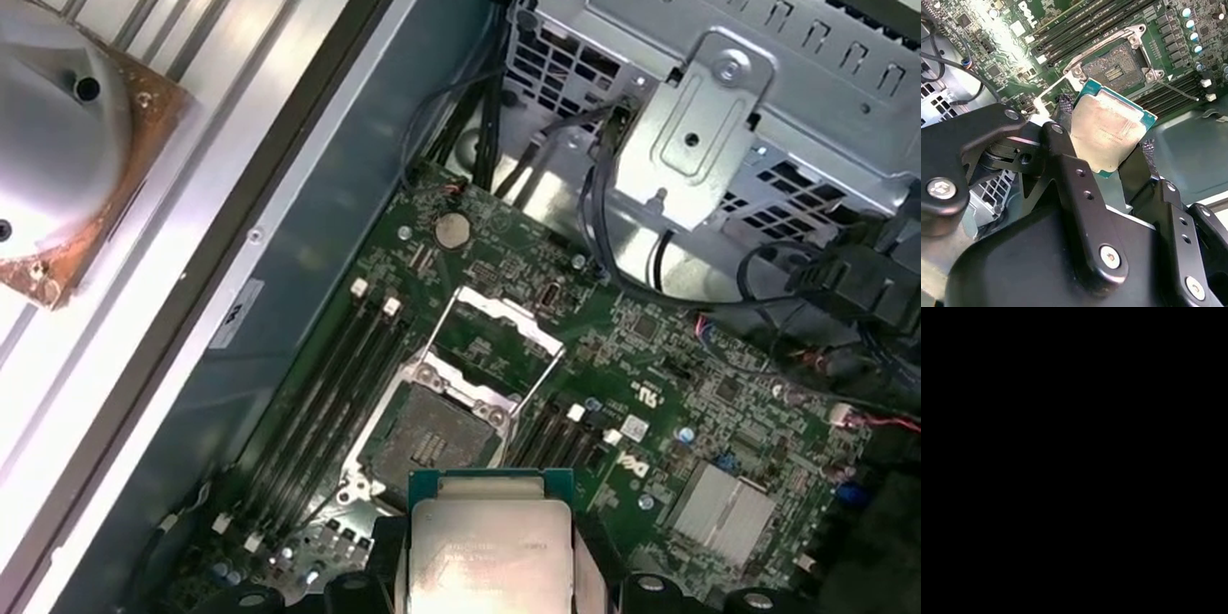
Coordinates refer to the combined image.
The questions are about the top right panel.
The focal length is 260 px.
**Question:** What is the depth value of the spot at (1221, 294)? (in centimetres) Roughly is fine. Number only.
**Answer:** 9

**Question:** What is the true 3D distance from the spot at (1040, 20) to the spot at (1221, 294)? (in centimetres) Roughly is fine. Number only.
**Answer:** 28

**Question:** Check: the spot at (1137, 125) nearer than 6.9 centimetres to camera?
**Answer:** no

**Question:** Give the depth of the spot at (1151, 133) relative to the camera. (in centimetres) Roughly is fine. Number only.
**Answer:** 33

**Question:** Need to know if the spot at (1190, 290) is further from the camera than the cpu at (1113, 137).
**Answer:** no

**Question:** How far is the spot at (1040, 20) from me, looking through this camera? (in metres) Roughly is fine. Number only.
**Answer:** 0.27

